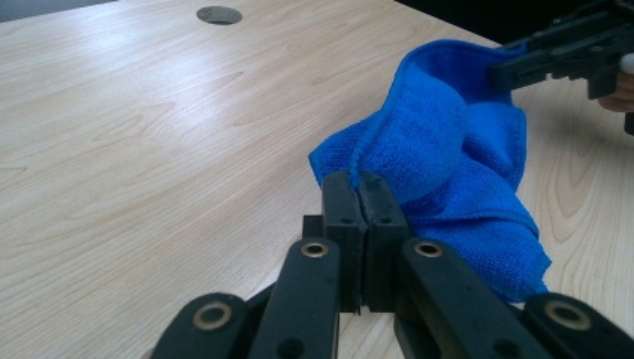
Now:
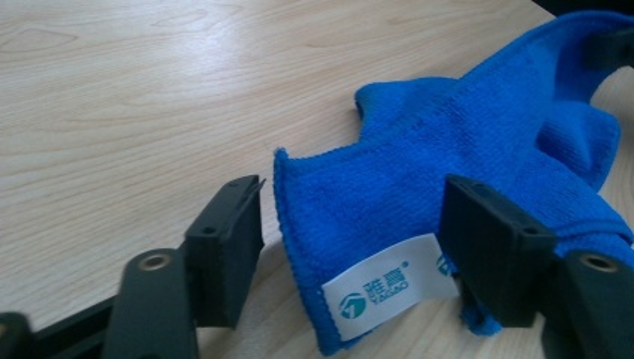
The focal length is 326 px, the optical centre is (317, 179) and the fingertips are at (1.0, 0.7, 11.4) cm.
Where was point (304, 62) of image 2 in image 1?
[230, 142]
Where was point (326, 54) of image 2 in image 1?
[252, 129]
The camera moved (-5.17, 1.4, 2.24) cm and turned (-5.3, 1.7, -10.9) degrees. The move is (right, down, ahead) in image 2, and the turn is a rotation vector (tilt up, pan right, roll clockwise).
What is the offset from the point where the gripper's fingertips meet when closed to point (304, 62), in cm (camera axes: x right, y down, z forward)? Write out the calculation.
Same point in image 1: (230, 142)
Lens distortion: small
Corrected for the turn = (230, 142) rotated by (5.3, -1.7, 10.9) degrees = (230, 94)
Disparity in x = 230 − 304 = -74 px
Pixels from centre = 230 − 317 = -87 px
Depth = (focal length × move right − pixels from centre × move ahead) / disparity = (326 × (-5.17) − (-87) × 2.24) / (-74) = (-1685.42 − (-194.88)) / (-74) = -1490.54 / (-74) = 20.1 cm
Right of the camera = (x − centre x) × depth / focal length = (304 − 317) × 20.1 / 326 = -0.8 cm
Down from the camera = (y − centre y) × depth / focal length = (62 − 179) × 20.1 / 326 = -7.2 cm
From the fingertips = (right, down, depth) − fingertips = (-0.8, -7.2, 20.1) − (1.0, 0.7, 11.4) = (-1.8, -7.9, 8.7) cm
Would closing now pinch that exact spot? no
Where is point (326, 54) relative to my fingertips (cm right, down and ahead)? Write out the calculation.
Same point in image 1: (252, 129)
Lens distortion: small
Corrected for the turn = (252, 129) rotated by (5.3, -1.7, 10.9) degrees = (254, 85)
Disparity in x = 254 − 326 = -72 px
Pixels from centre = 254 − 317 = -63 px
Depth = (focal length × move right − pixels from centre × move ahead) / disparity = (326 × (-5.17) − (-63) × 2.24) / (-72) = (-1685.42 − (-141.12)) / (-72) = -1544.3 / (-72) = 21.4 cm
Right of the camera = (x − centre x) × depth / focal length = (326 − 317) × 21.4 / 326 = 0.6 cm
Down from the camera = (y − centre y) × depth / focal length = (54 − 179) × 21.4 / 326 = -8.2 cm
From the fingertips = (right, down, depth) − fingertips = (0.6, -8.2, 21.4) − (1.0, 0.7, 11.4) = (-0.4, -8.9, 10.0) cm
Would closing now pinch that exact spot? no
